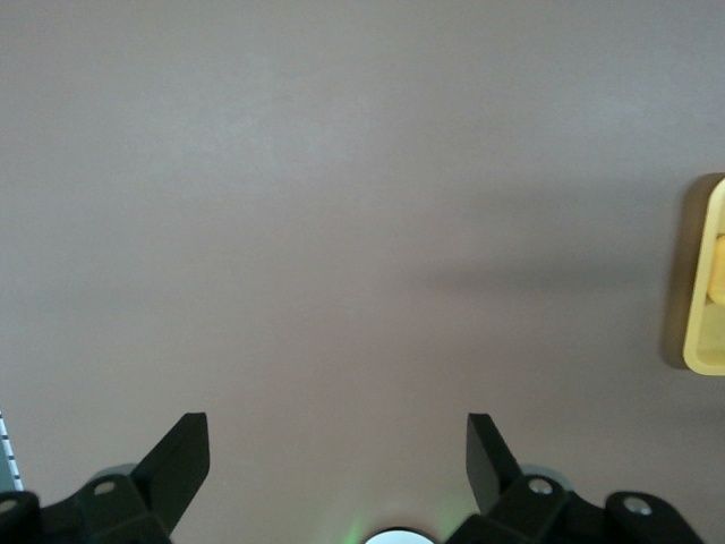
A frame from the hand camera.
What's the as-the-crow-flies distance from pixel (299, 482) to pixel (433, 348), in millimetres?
My estimate is 306 mm.
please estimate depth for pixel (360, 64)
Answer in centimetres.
Approximately 53.1 cm.
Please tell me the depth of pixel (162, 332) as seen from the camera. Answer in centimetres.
It's roughly 64.5 cm from the lens.
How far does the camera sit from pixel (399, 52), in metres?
Approximately 0.524 m.
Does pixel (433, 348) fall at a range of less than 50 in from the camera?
Yes.
